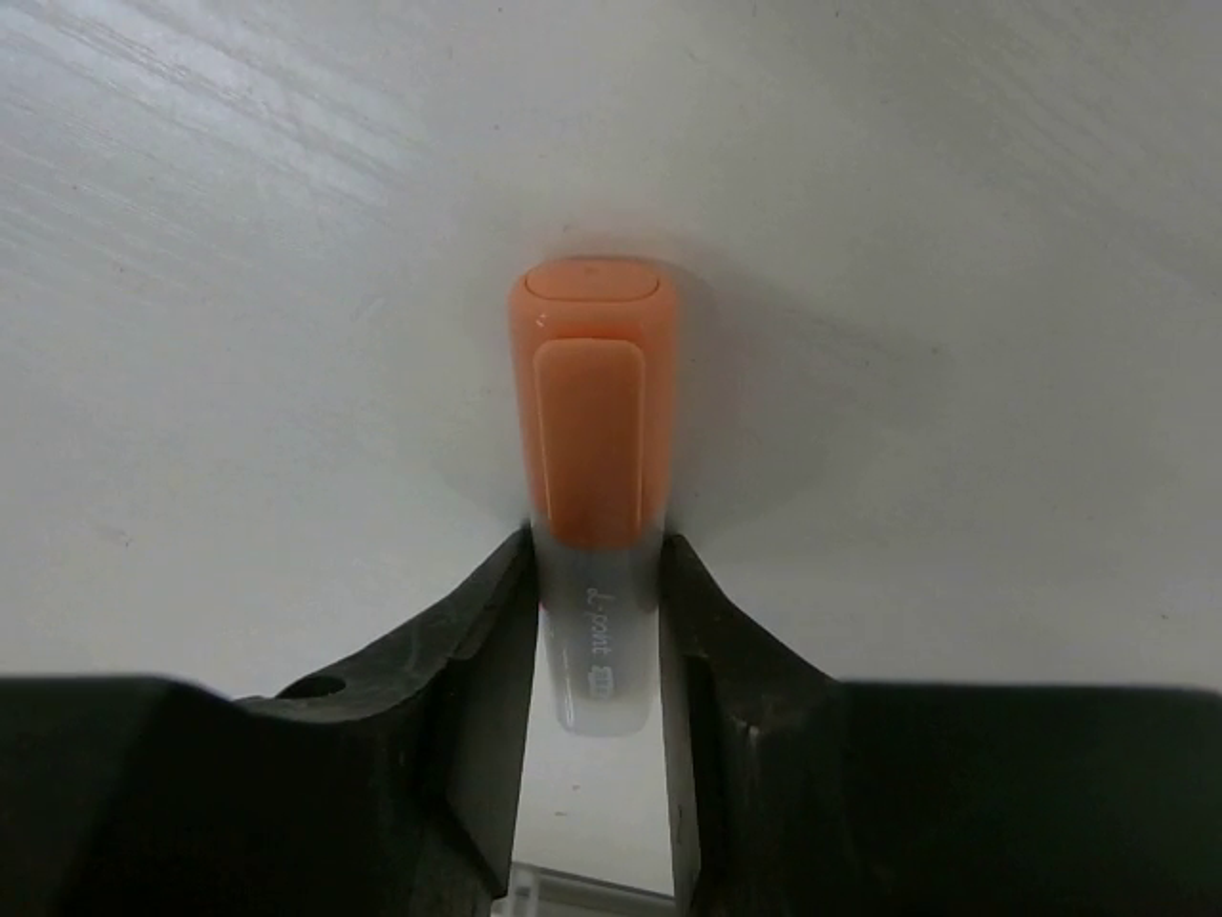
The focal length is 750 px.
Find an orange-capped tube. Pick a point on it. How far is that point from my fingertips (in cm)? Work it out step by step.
Where the fingertips would meet: at (598, 549), depth ≈ 14.9 cm
Orange-capped tube: at (592, 319), depth ≈ 9.6 cm
Forward = object depth − fingertip depth = 9.6 − 14.9 = -5.3 cm
Right of the fingertips ≈ 0.1 cm
Down from the fingertips ≈ -3.6 cm
Straight-line distance = √(forward² + right² + down²) = √((-5.3)² + 0.1² + (-3.6)²) = 6.4 cm
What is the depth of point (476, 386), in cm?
12.2
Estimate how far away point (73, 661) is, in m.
0.182
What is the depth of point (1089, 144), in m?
0.094
